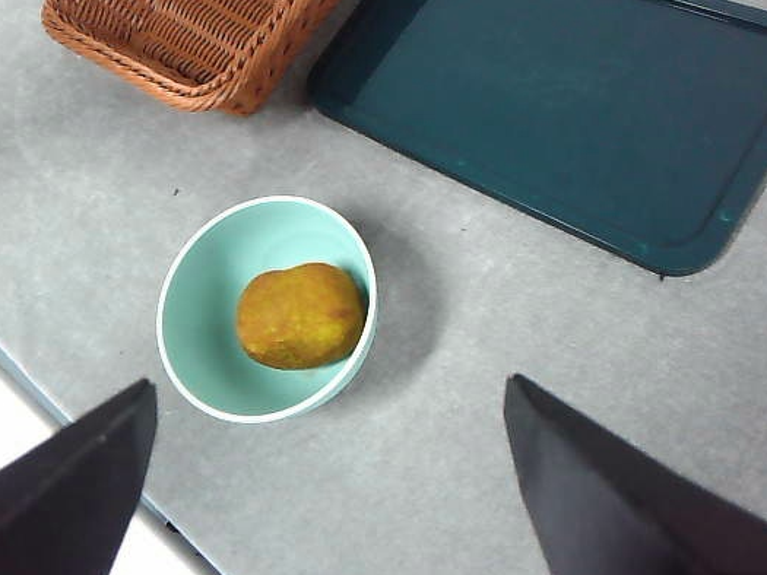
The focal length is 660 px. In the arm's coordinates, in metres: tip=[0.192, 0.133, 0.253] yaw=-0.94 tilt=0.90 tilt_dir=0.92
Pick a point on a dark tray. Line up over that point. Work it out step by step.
Dark tray: pixel (552, 83)
Where the gripper would land: (489, 512)
Error right in the picture ~ 0.062 m
Error up in the picture ~ 0.233 m
Picture right, in the arm's axes = (cos(yaw), sin(yaw)) = (cos(-0.94), sin(-0.94)) = (0.590, -0.808)
Picture up, in the arm's axes = (-sin(yaw), cos(yaw)) = (0.808, 0.590)
Move = error right * picture right + error up * picture up = 0.062 * (0.590, -0.808) + 0.233 * (0.808, 0.590) = (0.225, 0.087) m
New position = tip + move = (0.192, 0.133) + (0.225, 0.087) = (0.417, 0.220) m
Length of the move = sqrt(0.225**2 + 0.087**2) = 0.241 m
Lined up to begin with (within 0.02 m)? 0.241 >= 0.02, so no
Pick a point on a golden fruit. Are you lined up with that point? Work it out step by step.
Golden fruit: pixel (300, 315)
Where the gripper would land: (489, 512)
Error right in the picture ~ -0.079 m
Error up in the picture ~ 0.090 m
Picture right, in the arm's axes = (cos(yaw), sin(yaw)) = (cos(-0.94), sin(-0.94)) = (0.590, -0.808)
Picture up, in the arm's axes = (-sin(yaw), cos(yaw)) = (0.808, 0.590)
Move = error right * picture right + error up * picture up = -0.079 * (0.590, -0.808) + 0.090 * (0.808, 0.590) = (0.026, 0.117) m
New position = tip + move = (0.192, 0.133) + (0.026, 0.117) = (0.218, 0.250) m
Length of the move = sqrt(0.026**2 + 0.117**2) = 0.120 m
Lined up (within 0.02 m)? 0.120 >= 0.02, so no
